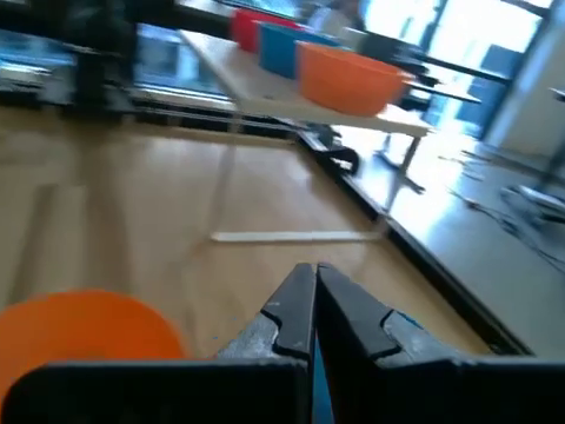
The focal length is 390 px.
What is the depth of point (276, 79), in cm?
43.4
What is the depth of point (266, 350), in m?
0.062
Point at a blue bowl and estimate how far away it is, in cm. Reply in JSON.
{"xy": [278, 37], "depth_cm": 44.6}
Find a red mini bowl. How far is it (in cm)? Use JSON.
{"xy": [244, 34], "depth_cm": 55.3}
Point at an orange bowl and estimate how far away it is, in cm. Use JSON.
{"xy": [351, 84], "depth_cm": 36.6}
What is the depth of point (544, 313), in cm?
190.6
